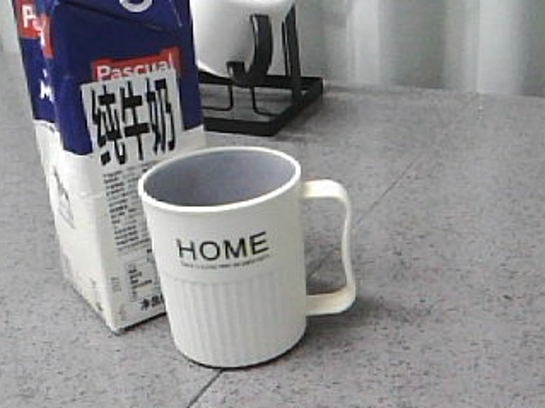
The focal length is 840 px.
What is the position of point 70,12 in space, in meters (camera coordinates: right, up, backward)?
(-0.093, 0.089, -0.409)

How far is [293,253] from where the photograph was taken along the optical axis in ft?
1.42

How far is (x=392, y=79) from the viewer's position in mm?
866

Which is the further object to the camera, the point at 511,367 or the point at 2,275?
the point at 2,275

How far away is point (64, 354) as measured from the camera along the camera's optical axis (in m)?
0.47

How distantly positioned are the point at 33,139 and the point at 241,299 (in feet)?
1.40

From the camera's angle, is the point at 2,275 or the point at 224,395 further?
the point at 2,275

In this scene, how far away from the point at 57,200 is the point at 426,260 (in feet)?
0.75

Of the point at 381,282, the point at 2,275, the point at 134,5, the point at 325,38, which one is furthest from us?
the point at 325,38

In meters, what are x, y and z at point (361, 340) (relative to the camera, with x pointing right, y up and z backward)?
(0.049, -0.076, -0.460)

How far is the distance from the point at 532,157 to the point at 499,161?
27mm

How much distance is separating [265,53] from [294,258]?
287mm

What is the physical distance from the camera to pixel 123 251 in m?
0.47

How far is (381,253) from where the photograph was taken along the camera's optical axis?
0.55 metres

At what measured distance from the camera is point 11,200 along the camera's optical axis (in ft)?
2.19

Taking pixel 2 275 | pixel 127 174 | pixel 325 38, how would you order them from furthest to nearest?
pixel 325 38 > pixel 2 275 > pixel 127 174

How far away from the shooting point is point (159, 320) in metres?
0.50

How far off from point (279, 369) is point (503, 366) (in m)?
0.12

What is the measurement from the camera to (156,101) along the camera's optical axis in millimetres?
449

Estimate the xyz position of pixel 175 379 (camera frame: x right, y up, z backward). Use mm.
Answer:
(-51, -93, -443)

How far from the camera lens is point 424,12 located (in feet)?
2.77

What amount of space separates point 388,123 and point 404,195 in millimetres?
148

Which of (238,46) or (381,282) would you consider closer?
(381,282)
